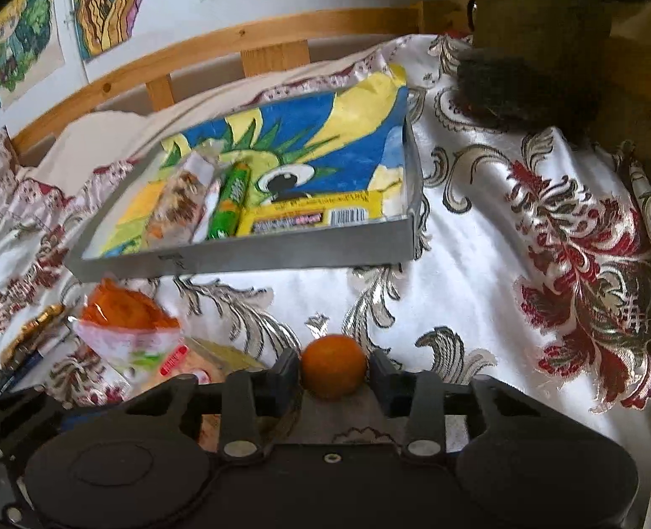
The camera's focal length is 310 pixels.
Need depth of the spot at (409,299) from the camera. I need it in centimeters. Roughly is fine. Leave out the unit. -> 18
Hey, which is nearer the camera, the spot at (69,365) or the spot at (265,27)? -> spot at (69,365)
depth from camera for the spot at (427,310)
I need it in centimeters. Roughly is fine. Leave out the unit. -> 18
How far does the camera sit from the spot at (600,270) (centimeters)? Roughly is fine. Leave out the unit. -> 13
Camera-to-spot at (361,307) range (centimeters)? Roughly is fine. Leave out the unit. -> 19
